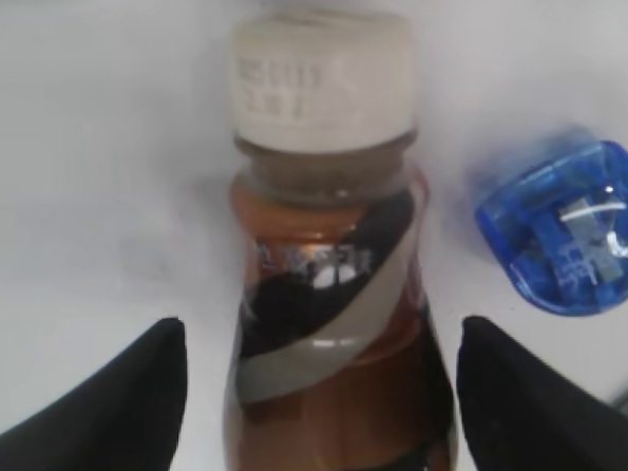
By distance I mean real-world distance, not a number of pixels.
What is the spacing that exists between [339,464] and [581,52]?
0.101 m

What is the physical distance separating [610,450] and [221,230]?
95 mm

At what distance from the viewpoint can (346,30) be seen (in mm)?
76

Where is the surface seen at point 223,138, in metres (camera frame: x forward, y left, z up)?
(0.121, 0.021, 0.023)

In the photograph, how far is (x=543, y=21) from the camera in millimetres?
110

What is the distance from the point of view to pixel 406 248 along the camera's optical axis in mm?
91

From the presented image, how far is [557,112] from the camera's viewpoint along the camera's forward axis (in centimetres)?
12.1

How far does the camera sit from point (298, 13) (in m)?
0.107

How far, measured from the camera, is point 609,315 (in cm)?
15.6

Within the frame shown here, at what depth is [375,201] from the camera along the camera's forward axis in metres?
0.084

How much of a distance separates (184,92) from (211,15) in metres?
0.018

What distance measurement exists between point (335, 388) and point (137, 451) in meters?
0.036

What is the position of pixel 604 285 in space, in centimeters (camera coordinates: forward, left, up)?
(12.3, -6.8, -1.2)

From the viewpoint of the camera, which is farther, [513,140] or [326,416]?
[513,140]

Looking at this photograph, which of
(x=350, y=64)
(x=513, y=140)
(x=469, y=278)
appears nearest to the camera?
(x=350, y=64)

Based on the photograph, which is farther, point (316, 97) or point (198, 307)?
point (198, 307)

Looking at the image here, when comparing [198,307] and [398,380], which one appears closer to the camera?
[398,380]

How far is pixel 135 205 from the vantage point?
130 millimetres

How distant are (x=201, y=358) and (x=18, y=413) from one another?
6.3 centimetres

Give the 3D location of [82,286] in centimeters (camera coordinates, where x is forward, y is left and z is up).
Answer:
(14.2, 6.3, -1.4)

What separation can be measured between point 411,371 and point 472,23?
0.073 meters

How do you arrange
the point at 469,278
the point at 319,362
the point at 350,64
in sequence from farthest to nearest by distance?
the point at 469,278
the point at 319,362
the point at 350,64

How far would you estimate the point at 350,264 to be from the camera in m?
0.088
